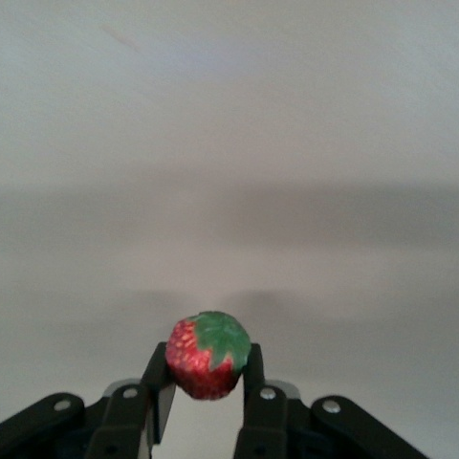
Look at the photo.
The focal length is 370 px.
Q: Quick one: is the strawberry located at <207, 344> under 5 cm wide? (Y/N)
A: Y
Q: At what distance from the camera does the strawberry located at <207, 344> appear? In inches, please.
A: 5.4 in from the camera.
